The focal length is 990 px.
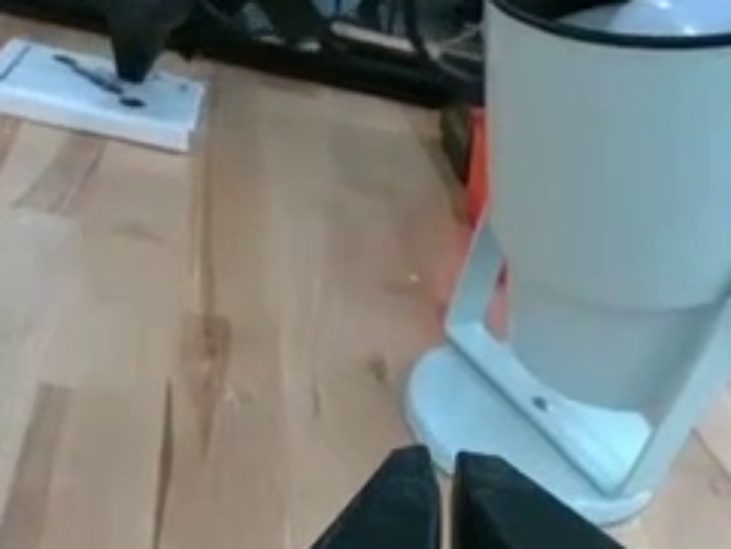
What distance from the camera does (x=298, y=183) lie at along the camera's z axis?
0.556m

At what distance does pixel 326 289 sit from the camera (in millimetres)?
456

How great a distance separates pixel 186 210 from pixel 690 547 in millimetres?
280

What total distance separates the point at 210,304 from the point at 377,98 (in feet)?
1.175

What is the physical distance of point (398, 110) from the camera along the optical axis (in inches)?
28.44

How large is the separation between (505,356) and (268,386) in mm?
96

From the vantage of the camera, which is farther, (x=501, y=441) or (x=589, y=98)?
(x=501, y=441)

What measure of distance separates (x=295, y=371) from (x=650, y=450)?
0.453 feet

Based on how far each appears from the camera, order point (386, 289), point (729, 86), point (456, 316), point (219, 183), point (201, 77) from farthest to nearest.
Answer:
point (201, 77) → point (219, 183) → point (386, 289) → point (456, 316) → point (729, 86)

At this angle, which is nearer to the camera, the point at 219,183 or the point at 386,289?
the point at 386,289

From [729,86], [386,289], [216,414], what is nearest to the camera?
[729,86]

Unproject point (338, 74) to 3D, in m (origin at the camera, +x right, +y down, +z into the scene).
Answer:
(-0.020, -0.145, 0.735)

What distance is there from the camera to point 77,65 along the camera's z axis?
59.0 centimetres

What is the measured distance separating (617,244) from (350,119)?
0.397m

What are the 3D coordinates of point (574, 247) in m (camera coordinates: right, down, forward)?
(0.064, -0.008, 0.306)

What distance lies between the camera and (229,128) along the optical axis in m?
0.603

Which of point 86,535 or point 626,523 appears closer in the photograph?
point 86,535

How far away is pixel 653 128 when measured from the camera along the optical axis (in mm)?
269

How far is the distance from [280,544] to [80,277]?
163mm

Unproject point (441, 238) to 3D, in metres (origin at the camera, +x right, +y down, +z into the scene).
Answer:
(0.041, -0.019, 0.543)

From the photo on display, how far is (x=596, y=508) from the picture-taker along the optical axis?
1.146 ft

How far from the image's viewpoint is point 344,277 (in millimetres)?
473

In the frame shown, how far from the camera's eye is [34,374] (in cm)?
34.5
